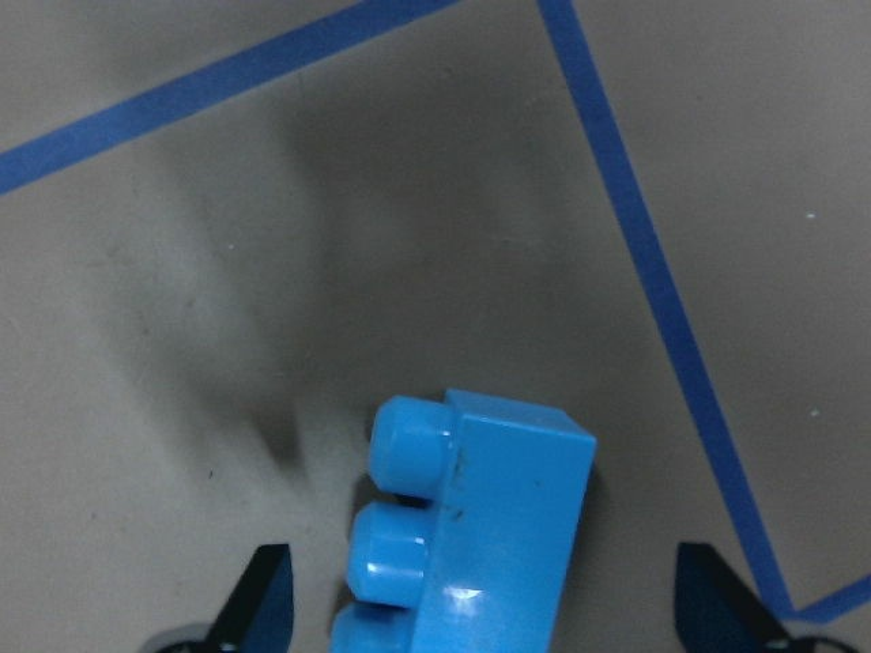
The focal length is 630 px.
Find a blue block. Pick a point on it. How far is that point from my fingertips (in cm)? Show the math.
Where the fingertips would meet: pixel (488, 555), depth ≈ 16.0 cm
Blue block: pixel (457, 574), depth ≈ 16.7 cm
Ahead = object depth - fingertip depth = 16.7 - 16.0 = 0.7 cm
Right of the fingertips ≈ -0.7 cm
Down from the fingertips ≈ 0.8 cm
Straight-line distance = sqrt(ahead^2 + right^2 + down^2) = sqrt(0.7^2 + (-0.7)^2 + 0.8^2) = 1.3 cm
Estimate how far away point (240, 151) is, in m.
0.176
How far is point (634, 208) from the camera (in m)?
0.193
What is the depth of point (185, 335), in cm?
18.1
